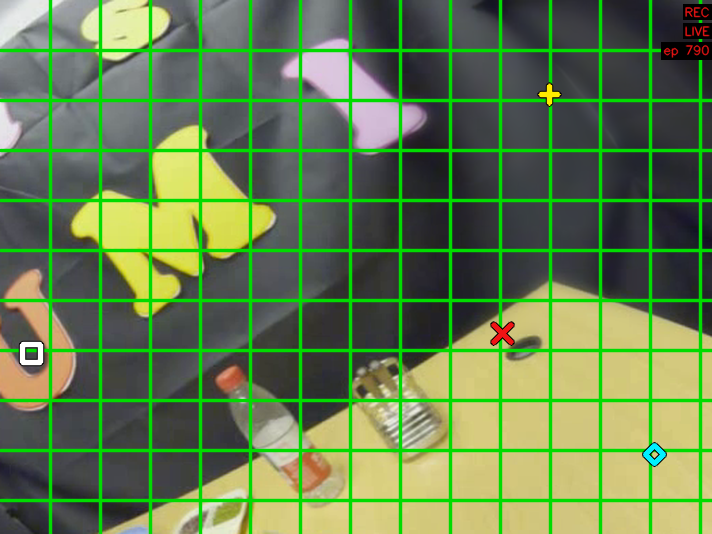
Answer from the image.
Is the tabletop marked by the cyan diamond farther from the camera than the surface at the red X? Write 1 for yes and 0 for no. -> 0
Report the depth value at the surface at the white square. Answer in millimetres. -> Maybe 782 mm.
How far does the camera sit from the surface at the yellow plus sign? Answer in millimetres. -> That's 818 mm.
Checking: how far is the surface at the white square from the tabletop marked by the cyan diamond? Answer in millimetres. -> Roughly 1128 mm in a straight line.
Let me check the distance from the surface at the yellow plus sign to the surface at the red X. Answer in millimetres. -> 609 mm
